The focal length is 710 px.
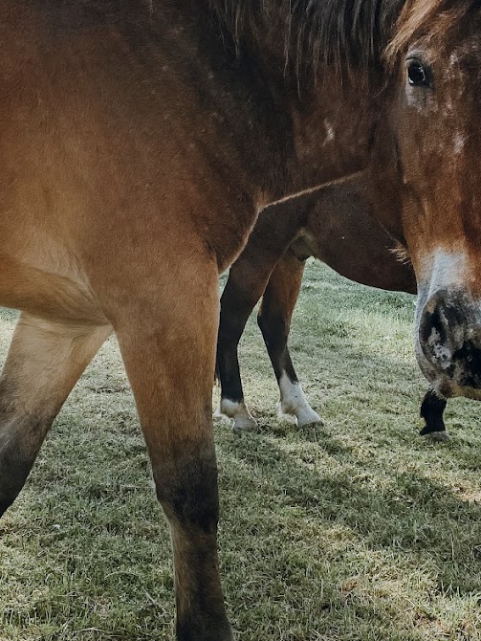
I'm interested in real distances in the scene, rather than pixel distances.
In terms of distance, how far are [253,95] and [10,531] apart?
7.35ft

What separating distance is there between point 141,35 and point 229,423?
3.28 meters

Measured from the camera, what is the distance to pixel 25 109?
1938 millimetres

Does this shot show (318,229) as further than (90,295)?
Yes

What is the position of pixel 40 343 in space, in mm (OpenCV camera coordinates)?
(-675, 72, 2447)

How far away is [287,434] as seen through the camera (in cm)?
476

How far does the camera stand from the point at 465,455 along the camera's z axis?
4351 millimetres

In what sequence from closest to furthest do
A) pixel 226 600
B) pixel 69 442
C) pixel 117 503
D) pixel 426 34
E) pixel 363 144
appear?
1. pixel 426 34
2. pixel 363 144
3. pixel 226 600
4. pixel 117 503
5. pixel 69 442

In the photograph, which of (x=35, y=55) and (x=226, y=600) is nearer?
(x=35, y=55)

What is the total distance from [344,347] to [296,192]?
486 cm

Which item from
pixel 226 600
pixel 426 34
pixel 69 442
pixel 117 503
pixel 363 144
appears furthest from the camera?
pixel 69 442

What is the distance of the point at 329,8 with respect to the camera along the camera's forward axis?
2.09 m

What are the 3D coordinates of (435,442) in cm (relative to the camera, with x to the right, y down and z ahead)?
(126, 77, 458)

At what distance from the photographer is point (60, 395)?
8.16ft

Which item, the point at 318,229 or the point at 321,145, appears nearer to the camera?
the point at 321,145

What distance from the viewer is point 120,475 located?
12.9 ft

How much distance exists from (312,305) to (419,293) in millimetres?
7289

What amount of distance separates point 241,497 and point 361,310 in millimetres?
5378

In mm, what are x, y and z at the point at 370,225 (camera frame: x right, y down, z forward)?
(830, -613, 4435)

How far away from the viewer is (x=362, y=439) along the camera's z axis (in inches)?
183

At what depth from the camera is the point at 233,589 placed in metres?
2.85

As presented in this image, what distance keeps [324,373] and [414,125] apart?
14.6ft

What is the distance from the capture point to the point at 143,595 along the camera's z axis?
9.17ft
